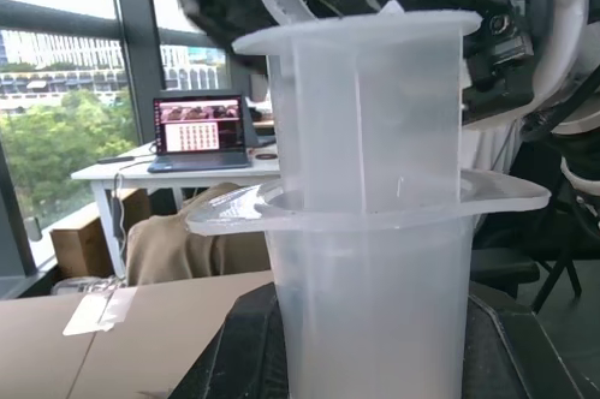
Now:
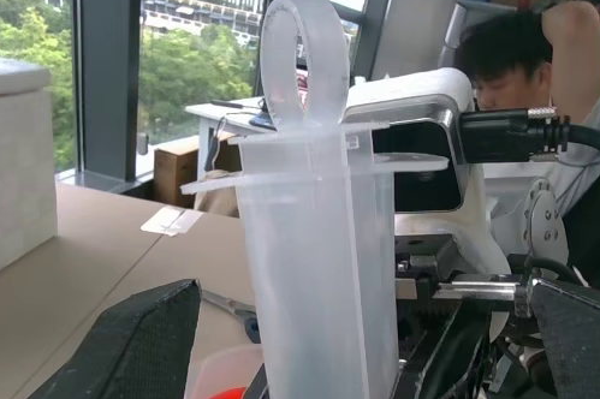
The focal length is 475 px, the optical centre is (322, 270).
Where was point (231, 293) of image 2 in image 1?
hidden
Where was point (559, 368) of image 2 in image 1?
on the gripper
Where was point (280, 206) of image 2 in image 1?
moved
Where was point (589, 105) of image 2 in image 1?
hidden
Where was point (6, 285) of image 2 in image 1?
out of view
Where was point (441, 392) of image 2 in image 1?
on the gripper
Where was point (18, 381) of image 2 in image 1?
out of view
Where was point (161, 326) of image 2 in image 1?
on the gripper
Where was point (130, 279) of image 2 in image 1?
out of view
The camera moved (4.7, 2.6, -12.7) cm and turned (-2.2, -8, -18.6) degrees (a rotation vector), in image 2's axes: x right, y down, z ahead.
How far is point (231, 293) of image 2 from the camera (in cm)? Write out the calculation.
Match in image 1: hidden, so can't triangulate
Estimated depth: about 52.6 cm
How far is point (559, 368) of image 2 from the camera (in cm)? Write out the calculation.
Match in image 1: it moves with the camera, so can't triangulate
Estimated depth: about 8.9 cm
